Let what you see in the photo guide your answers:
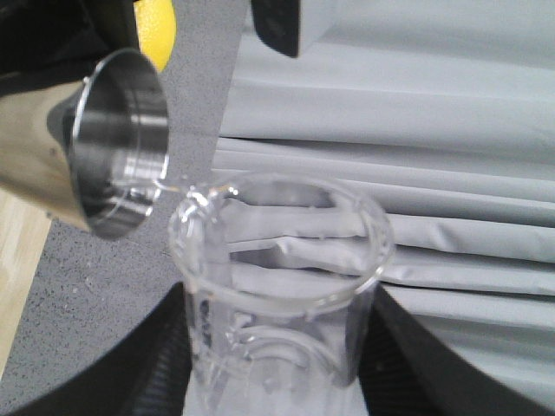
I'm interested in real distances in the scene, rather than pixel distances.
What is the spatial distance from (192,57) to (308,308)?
51.1cm

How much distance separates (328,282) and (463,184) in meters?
0.513

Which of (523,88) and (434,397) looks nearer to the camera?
(434,397)

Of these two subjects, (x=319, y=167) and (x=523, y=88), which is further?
(x=523, y=88)

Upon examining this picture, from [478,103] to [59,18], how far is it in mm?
614

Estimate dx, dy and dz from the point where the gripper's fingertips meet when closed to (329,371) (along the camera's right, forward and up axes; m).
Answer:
(0.011, -0.011, -0.011)

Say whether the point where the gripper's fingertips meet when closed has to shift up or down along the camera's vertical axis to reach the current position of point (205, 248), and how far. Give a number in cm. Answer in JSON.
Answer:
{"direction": "up", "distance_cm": 1.9}

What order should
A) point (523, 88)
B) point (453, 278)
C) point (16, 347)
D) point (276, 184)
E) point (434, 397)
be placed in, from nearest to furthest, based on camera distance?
1. point (434, 397)
2. point (276, 184)
3. point (16, 347)
4. point (453, 278)
5. point (523, 88)

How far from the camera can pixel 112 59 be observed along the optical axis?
9.7 centimetres

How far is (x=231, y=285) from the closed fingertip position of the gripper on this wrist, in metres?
0.017

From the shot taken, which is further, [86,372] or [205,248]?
[205,248]

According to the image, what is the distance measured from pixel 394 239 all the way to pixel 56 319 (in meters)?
0.410

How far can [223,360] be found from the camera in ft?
0.353

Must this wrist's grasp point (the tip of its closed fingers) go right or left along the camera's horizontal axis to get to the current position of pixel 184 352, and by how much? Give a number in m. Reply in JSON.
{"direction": "left", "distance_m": 0.023}

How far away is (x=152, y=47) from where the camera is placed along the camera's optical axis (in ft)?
0.941

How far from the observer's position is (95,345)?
1.347ft

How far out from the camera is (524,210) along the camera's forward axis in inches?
22.62

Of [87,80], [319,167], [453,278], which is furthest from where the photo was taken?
[319,167]

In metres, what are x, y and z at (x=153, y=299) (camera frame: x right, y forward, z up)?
(-0.155, 0.521, -0.123)

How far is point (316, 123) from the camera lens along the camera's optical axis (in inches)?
25.84

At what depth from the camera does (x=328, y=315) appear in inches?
3.49

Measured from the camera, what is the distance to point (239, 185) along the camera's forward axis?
0.110 m

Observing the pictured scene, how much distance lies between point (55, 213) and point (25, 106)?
24 mm

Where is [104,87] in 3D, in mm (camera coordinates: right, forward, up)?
(-44, 106, 28)

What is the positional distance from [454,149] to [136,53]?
61.4 cm

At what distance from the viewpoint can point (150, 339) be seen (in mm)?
84

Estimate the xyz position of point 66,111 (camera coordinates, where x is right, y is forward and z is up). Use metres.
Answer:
(-0.043, 0.086, 0.018)
